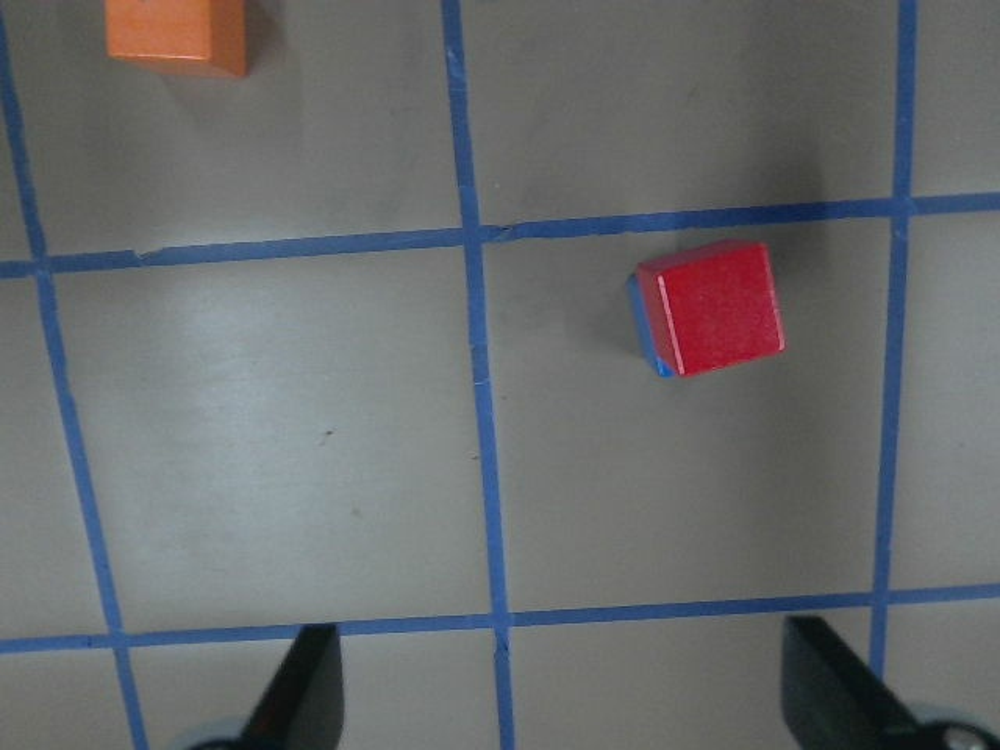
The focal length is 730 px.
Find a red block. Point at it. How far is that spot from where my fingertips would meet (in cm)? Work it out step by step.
Where the fingertips would meet: pixel (556, 636), depth ≈ 16.0 cm
Red block: pixel (710, 297), depth ≈ 32.3 cm
Forward = object depth - fingertip depth = 32.3 - 16.0 = 16.3 cm
Right of the fingertips ≈ 8.0 cm
Down from the fingertips ≈ -9.2 cm
Straight-line distance = √(forward² + right² + down²) = √(16.3² + 8.0² + (-9.2)²) = 20.4 cm
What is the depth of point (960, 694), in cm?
47.0
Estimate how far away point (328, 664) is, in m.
0.136
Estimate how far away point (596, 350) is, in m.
0.421
